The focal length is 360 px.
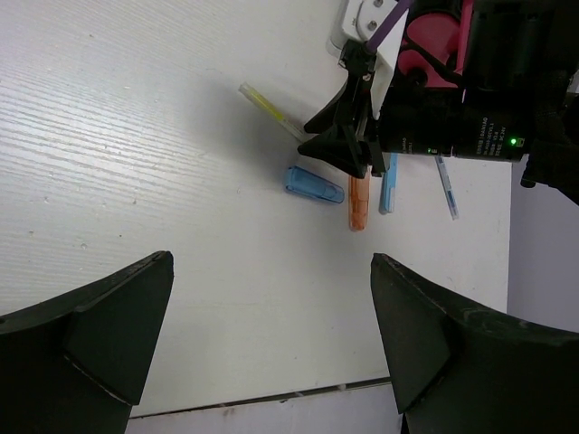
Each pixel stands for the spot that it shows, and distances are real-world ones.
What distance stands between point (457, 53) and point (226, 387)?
1.480 ft

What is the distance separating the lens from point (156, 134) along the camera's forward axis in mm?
302

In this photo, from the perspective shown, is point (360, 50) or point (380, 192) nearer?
point (360, 50)

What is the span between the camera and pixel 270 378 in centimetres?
36.8

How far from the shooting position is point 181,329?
1.020ft

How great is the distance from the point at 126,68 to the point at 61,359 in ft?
0.898

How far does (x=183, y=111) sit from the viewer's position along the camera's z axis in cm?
31.6

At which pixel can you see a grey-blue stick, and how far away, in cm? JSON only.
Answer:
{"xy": [445, 185], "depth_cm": 57.9}

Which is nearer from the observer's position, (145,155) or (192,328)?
(145,155)

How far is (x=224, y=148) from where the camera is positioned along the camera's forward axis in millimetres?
340

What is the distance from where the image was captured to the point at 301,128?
1.305 ft

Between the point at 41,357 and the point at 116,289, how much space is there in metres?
0.032

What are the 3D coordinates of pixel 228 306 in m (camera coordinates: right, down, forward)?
(-0.052, 0.083, 0.339)

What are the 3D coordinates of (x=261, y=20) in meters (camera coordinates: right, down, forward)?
(-0.023, -0.209, 0.368)

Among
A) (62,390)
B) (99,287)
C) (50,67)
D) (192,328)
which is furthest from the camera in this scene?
(192,328)

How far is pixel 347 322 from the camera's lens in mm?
437

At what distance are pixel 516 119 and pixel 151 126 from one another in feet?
0.921

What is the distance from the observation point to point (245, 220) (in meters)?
0.353
